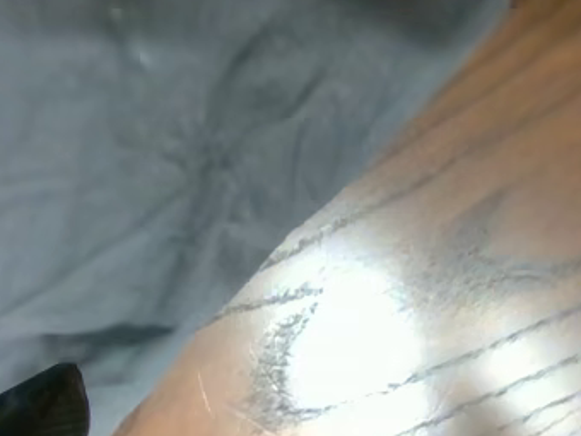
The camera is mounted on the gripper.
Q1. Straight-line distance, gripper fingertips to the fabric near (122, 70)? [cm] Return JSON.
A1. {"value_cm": 13.8}

